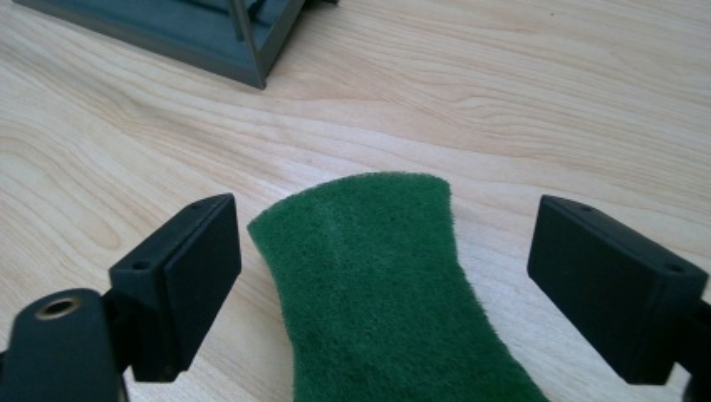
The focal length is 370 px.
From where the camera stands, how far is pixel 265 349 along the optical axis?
0.137 meters

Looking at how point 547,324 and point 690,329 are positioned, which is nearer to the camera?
point 690,329

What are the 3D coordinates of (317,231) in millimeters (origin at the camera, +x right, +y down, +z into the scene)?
(-13, 11, 128)

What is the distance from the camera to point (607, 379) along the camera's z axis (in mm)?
126

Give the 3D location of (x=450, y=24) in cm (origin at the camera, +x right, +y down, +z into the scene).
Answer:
(6.1, -11.2, 23.1)

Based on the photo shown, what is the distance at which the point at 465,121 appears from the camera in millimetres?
188

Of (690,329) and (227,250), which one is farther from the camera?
(227,250)

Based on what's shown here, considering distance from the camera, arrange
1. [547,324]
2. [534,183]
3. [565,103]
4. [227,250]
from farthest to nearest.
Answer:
[565,103] → [534,183] → [547,324] → [227,250]

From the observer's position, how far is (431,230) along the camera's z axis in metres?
0.120

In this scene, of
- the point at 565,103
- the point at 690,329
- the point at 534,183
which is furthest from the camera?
the point at 565,103

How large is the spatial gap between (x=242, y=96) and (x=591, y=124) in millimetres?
186

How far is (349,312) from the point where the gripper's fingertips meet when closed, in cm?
3.0

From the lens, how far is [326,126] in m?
0.191

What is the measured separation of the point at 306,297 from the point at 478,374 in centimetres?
5.6

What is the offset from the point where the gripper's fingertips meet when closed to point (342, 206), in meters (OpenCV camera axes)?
(-0.013, -0.004, 0.021)

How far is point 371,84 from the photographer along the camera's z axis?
20.5 centimetres

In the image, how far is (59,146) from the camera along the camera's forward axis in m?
0.193

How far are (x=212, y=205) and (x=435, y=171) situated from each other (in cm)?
11.3

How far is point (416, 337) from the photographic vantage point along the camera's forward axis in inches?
4.24

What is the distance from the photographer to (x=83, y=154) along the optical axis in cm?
19.0

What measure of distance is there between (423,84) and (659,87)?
0.413 feet

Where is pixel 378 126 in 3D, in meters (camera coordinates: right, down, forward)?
(0.012, -0.038, 0.189)

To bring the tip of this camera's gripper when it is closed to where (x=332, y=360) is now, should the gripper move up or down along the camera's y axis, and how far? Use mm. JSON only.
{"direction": "down", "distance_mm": 41}

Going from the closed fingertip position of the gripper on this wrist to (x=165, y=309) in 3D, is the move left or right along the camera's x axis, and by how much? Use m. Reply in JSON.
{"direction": "left", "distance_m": 0.042}

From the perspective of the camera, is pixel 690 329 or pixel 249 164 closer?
pixel 690 329

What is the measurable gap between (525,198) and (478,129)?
4.3 cm

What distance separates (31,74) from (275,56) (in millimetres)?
157
